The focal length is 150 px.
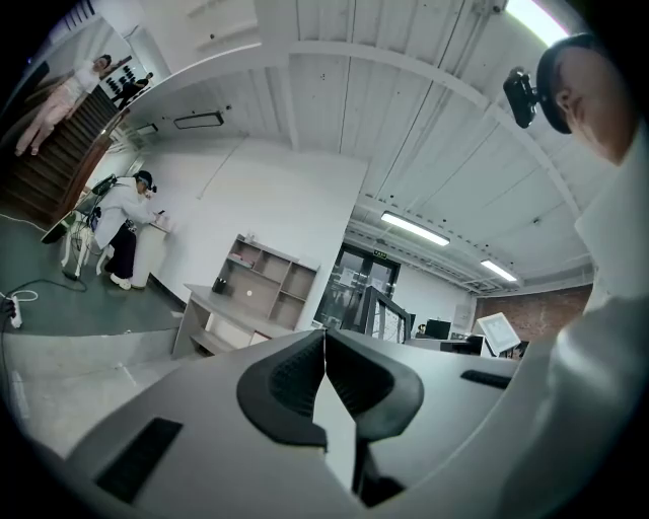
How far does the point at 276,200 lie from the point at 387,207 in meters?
1.85

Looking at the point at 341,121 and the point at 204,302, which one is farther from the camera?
the point at 341,121

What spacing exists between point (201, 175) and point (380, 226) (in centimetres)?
337.0

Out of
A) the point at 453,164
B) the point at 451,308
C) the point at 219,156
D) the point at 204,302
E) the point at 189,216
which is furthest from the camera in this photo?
the point at 451,308

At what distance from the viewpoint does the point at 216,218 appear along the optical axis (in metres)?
1.58

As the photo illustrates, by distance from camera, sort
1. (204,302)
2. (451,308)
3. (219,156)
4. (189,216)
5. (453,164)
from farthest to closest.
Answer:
1. (451,308)
2. (219,156)
3. (189,216)
4. (453,164)
5. (204,302)

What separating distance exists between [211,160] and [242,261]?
1.93 metres

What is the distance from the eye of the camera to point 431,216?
7.456ft

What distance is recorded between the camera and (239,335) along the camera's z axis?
1.31 m

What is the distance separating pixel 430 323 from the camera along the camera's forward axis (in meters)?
2.24

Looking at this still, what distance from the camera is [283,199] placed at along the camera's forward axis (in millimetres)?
1647

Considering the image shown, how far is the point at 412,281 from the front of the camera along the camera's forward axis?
3.98 metres

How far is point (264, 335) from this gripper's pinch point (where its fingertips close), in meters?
1.03

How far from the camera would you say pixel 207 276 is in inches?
55.87

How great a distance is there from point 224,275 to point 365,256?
3.48 meters

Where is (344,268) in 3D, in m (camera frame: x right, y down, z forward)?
(0.552, 0.290, 4.022)

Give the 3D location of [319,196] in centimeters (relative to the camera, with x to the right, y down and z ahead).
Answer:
(-4.0, -69.2, 166.1)

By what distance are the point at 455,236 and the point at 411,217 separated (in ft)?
3.40

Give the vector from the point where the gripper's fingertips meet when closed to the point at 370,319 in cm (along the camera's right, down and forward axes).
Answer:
(5.9, 3.6, 9.4)

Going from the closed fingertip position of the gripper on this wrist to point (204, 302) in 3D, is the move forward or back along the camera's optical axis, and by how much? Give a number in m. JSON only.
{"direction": "forward", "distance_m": 0.848}

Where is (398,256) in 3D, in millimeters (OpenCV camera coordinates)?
(1912, -6, 3700)

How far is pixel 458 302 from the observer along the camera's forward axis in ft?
12.45

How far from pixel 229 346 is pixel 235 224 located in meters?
1.29

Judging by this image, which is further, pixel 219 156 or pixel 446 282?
pixel 446 282

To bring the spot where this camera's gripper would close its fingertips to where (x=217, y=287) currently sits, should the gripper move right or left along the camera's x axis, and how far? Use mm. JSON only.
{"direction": "left", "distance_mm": 976}

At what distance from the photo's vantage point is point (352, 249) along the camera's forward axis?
4.15 m
